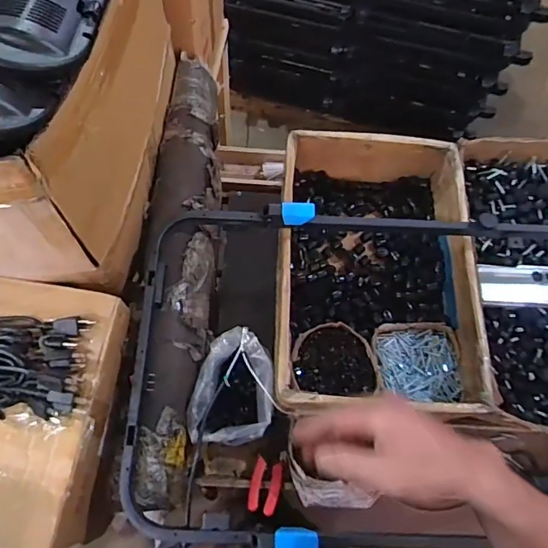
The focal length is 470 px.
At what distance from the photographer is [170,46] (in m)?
0.898

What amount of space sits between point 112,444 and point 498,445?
715mm

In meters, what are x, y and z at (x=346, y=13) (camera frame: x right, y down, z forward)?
(0.223, -0.806, 1.417)

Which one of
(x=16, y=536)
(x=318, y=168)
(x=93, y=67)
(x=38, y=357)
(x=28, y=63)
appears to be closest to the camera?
(x=28, y=63)

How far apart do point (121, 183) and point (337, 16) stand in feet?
3.603

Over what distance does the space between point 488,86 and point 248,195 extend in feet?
3.450

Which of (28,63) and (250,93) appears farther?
(250,93)

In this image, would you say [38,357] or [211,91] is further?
[211,91]

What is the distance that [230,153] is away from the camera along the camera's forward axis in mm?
1157

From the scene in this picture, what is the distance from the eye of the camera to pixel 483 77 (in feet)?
5.264

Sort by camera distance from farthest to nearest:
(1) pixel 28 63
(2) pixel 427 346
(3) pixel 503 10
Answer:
(3) pixel 503 10 → (2) pixel 427 346 → (1) pixel 28 63

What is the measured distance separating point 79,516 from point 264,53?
5.366ft

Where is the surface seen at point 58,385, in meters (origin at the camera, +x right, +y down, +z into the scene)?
(-0.284, 0.145, 0.618)

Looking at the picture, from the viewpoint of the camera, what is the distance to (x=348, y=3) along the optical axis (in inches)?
54.84

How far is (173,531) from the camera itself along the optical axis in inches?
24.84

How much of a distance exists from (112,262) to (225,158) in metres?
0.521

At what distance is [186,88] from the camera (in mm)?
945

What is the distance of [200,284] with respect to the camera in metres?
0.803

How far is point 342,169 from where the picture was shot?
3.425 ft

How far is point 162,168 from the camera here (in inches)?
34.21

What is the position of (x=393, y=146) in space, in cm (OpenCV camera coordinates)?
(24.9, -26.8, 97.7)

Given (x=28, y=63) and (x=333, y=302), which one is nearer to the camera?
(x=28, y=63)

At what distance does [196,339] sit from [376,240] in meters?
0.478
